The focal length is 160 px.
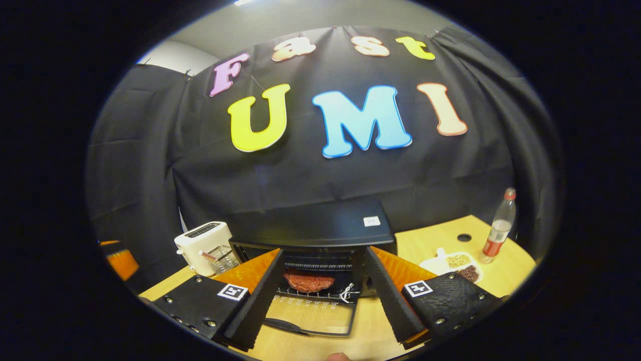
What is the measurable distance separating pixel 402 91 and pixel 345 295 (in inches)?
28.83

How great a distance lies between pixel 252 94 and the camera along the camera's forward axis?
58.5 cm

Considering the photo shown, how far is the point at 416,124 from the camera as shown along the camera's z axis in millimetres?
471

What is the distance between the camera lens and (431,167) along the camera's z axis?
18.50 inches

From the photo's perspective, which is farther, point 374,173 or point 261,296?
point 374,173

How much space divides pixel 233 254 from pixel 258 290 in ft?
1.347

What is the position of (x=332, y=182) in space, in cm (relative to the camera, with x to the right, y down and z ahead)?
(3.9, -0.6, 55.2)

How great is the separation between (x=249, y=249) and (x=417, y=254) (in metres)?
0.416

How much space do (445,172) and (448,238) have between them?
0.265 metres

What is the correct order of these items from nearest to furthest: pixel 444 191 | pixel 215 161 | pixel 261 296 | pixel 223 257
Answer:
1. pixel 261 296
2. pixel 223 257
3. pixel 444 191
4. pixel 215 161

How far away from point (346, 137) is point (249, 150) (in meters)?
0.388

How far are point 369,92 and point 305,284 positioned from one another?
689 millimetres

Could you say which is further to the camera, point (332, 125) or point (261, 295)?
point (332, 125)

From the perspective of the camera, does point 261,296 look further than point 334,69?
No

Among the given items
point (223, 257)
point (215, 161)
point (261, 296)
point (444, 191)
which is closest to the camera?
point (261, 296)

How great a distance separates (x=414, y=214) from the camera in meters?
0.492

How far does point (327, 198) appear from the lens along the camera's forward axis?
561 mm

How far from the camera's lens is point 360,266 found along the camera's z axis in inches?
8.74

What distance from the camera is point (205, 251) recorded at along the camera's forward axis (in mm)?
349

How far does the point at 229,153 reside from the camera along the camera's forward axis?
2.056ft

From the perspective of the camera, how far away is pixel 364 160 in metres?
0.522

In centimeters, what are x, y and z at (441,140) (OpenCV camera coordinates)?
(44.5, -18.1, 45.2)

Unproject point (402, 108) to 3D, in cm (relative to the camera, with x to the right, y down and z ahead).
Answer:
(29.7, -31.3, 47.6)
